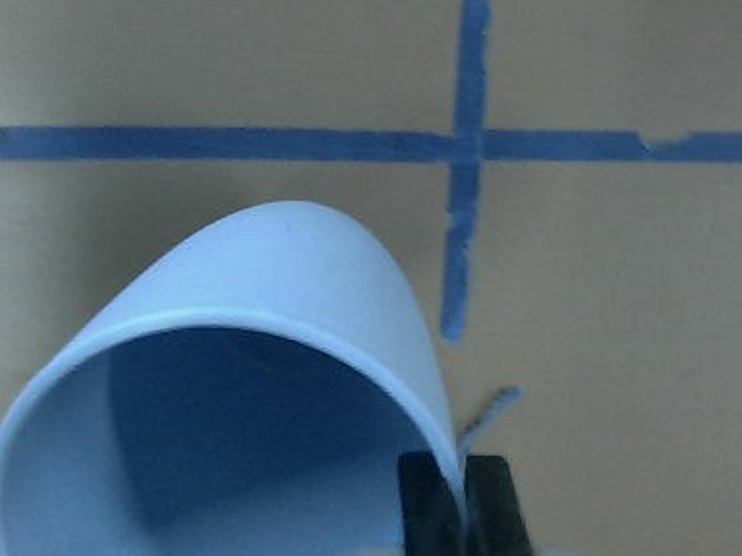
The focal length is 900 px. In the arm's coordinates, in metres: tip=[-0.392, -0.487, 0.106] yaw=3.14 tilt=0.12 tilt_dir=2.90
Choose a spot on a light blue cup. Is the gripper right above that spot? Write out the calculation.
Light blue cup: pixel (211, 439)
Where the gripper would land: (382, 328)
Error right in the picture ≈ -0.048 m
Error up in the picture ≈ -0.011 m
Picture right, in the arm's axes = (cos(yaw), sin(yaw)) = (cos(3.14), sin(3.14)) = (-1.000, 0.002)
Picture up, in the arm's axes = (-sin(yaw), cos(yaw)) = (-0.002, -1.000)
Move = error right · picture right + error up · picture up = -0.048 · (-1.000, 0.002) + (-0.011) · (-0.002, -1.000) = (0.048, 0.011) m
New position = tip + move = (-0.392, -0.487) + (0.048, 0.011) = (-0.344, -0.476) m
Distance to move = √(0.048² + 0.011²) = 0.049 m
Lined up (within 0.02 m)? 0.049 ≥ 0.02, so no
